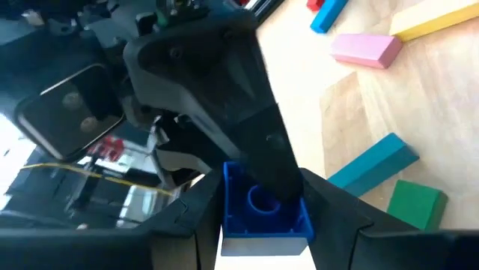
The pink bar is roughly 3 centimeters across.
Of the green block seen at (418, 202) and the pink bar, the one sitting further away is the pink bar.
